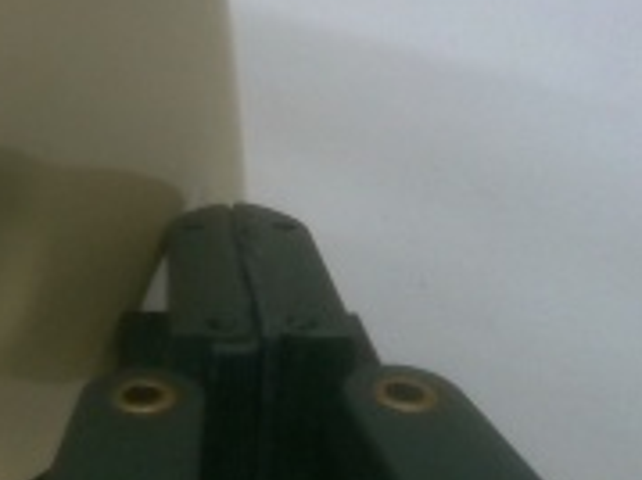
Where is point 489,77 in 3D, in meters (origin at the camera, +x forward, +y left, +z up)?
(0.203, -0.040, 0.040)

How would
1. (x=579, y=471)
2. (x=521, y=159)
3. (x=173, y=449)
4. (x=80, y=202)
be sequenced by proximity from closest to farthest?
1. (x=173, y=449)
2. (x=80, y=202)
3. (x=579, y=471)
4. (x=521, y=159)

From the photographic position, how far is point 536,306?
0.547 feet

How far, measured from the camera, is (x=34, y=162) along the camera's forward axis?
3.09 inches

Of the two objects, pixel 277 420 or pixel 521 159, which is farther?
pixel 521 159

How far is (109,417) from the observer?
0.07m

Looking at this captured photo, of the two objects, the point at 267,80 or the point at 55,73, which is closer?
the point at 55,73

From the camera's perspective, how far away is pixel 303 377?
78 millimetres

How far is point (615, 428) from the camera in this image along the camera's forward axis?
0.15 m

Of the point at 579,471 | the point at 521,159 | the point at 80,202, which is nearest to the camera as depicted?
the point at 80,202

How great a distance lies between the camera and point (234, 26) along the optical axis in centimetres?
21.1

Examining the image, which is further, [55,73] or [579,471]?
[579,471]

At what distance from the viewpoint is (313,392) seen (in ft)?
0.26

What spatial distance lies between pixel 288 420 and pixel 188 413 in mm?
15

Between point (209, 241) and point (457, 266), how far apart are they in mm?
83

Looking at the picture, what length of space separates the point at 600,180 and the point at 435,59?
0.05m

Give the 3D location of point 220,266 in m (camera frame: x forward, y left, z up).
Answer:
(0.092, 0.012, -0.003)

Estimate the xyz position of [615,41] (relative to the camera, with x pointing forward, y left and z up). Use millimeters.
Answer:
(211, -71, 50)

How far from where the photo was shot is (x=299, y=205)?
178 millimetres

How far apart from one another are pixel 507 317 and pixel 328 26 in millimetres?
93

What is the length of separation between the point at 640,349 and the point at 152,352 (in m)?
0.11

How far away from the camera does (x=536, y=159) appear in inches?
7.41

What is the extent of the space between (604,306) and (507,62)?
0.07 meters
